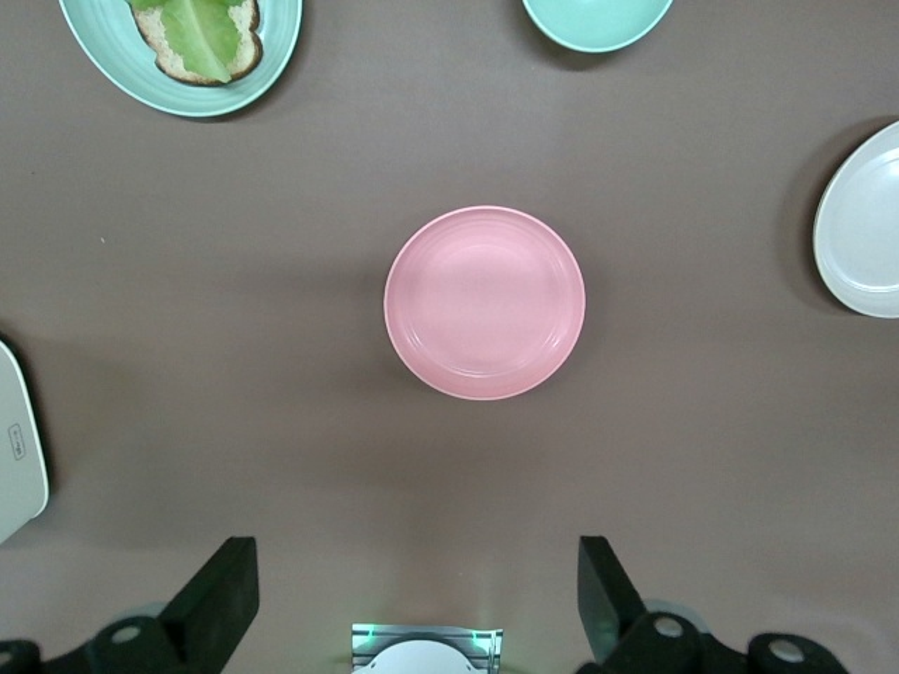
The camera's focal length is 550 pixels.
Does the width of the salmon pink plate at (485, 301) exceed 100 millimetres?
Yep
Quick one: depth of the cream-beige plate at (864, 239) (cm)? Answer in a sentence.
The distance between the lens and the cream-beige plate at (864, 239) is 53.6 centimetres.
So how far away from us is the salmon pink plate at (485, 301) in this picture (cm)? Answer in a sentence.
Looking through the camera, the salmon pink plate at (485, 301) is about 55.6 centimetres away.
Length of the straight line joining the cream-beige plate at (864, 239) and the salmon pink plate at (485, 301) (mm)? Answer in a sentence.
distance from the cream-beige plate at (864, 239) to the salmon pink plate at (485, 301) is roughly 382 millimetres
